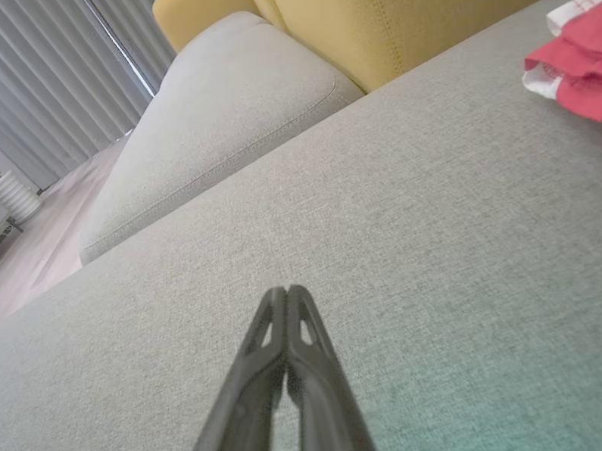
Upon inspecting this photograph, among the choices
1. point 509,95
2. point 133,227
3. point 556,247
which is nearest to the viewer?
point 556,247

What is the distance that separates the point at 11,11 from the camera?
2994mm

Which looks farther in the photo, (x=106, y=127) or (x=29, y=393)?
(x=106, y=127)

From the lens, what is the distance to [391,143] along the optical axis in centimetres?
26.5

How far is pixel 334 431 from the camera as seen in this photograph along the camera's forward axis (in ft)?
0.191

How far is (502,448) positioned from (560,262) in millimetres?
75

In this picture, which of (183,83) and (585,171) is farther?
(183,83)

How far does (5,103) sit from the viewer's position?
3277 mm

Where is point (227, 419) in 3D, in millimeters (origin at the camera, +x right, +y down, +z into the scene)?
(-13, 34, 61)

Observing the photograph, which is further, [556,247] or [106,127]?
[106,127]

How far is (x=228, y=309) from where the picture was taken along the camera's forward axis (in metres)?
0.211

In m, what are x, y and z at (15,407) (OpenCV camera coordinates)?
(-0.212, 0.134, 0.249)

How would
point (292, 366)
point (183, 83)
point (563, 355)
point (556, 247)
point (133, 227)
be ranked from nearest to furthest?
1. point (292, 366)
2. point (563, 355)
3. point (556, 247)
4. point (133, 227)
5. point (183, 83)

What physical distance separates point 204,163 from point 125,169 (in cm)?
24.2

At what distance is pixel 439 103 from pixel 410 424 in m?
0.226

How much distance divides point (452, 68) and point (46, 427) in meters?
0.396

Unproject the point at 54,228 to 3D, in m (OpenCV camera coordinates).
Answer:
(-1.571, 0.019, 2.309)

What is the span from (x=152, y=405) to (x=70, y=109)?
3.988 m

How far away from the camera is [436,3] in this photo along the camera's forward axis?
45.9 cm

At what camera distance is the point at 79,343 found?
10.57 inches

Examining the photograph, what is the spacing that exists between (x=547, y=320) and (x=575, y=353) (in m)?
0.014

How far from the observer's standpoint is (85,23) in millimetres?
3145

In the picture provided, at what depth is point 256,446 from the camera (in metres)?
0.059
